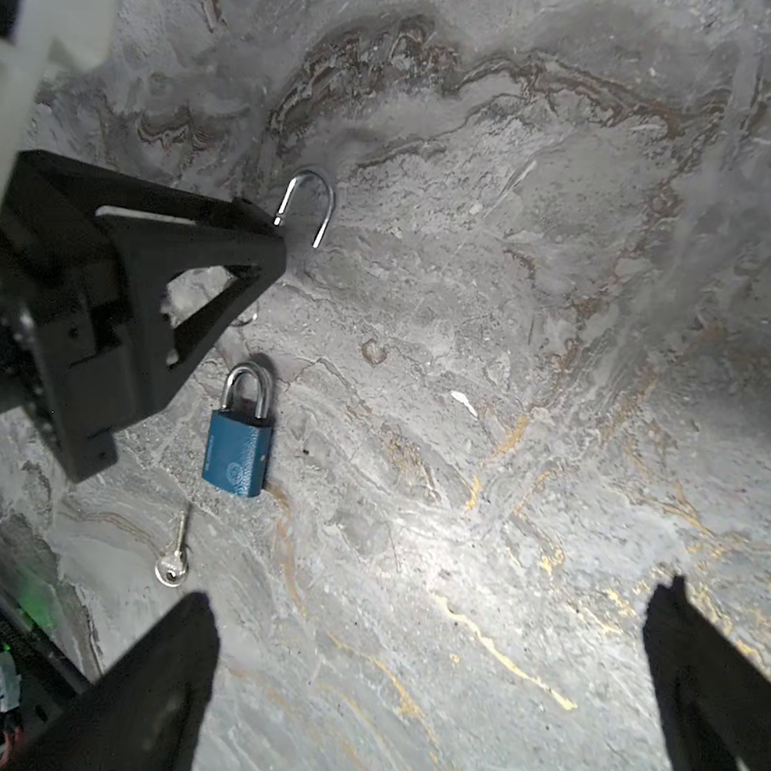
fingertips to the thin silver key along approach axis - 143 mm
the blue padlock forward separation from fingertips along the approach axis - 144 mm
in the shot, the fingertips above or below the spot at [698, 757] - above
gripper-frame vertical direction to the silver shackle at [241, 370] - down
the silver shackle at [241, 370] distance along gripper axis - 169 mm
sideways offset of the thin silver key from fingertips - left: 146 mm
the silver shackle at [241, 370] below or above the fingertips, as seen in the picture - above
